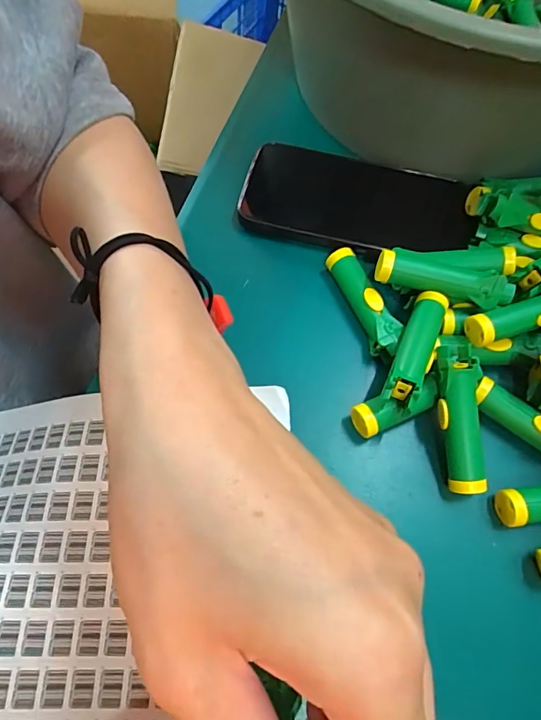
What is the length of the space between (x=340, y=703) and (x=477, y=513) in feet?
0.65

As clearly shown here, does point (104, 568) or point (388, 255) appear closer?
point (104, 568)

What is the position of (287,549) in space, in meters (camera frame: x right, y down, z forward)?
(0.004, 0.041, 0.099)

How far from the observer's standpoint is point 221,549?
98 millimetres

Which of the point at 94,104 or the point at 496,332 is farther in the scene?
the point at 496,332

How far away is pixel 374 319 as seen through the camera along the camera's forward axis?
11.15 inches

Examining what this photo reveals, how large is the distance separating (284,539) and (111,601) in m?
0.17

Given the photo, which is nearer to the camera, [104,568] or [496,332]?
[104,568]

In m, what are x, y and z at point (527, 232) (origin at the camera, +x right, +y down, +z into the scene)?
(0.175, -0.086, 0.307)

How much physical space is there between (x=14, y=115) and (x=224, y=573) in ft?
0.67

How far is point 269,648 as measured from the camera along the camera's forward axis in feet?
0.32

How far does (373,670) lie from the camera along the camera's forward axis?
0.09 m

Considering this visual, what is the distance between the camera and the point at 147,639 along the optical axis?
10.1cm

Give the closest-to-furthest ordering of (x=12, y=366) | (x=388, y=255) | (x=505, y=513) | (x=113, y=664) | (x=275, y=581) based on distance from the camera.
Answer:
(x=275, y=581)
(x=113, y=664)
(x=505, y=513)
(x=388, y=255)
(x=12, y=366)

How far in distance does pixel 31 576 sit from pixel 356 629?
0.650 feet

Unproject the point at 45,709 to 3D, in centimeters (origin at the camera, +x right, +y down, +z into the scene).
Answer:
(-10.1, 15.7, 20.3)

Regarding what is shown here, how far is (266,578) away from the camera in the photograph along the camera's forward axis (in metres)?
0.10

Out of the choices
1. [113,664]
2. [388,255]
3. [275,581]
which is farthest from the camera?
[388,255]

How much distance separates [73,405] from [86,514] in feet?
0.22

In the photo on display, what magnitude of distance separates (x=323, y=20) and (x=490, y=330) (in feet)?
0.68

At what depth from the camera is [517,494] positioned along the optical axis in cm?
24.5

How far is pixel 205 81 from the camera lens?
2.454 ft

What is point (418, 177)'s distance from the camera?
1.103 ft
